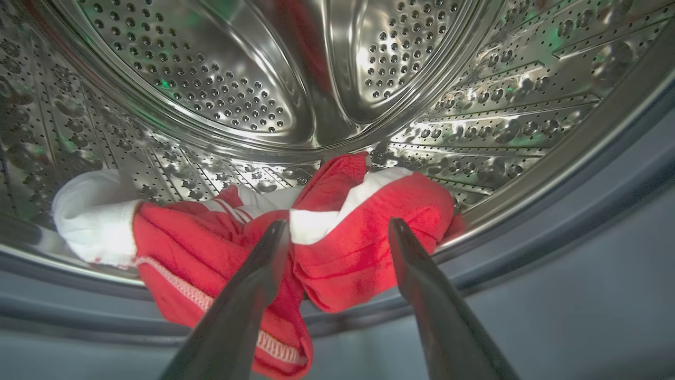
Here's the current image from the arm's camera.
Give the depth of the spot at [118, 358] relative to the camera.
12.3 centimeters.
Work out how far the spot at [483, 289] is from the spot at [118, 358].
18.6 centimeters.
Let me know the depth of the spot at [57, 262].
12.6 centimeters.
